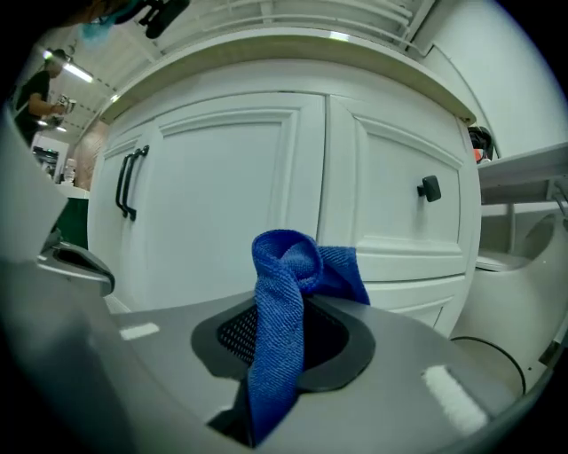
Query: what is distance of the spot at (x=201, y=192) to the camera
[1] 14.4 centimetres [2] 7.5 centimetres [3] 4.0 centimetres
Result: 1
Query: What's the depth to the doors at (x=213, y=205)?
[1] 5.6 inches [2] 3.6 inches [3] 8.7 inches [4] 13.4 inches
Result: 1
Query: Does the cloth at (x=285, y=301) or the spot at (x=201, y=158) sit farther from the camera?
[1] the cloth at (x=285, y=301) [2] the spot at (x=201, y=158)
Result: 2
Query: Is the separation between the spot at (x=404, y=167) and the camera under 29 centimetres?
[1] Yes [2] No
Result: 1
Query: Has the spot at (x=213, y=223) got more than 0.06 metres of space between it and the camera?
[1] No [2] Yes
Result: 2
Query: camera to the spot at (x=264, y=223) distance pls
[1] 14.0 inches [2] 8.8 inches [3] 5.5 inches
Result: 3
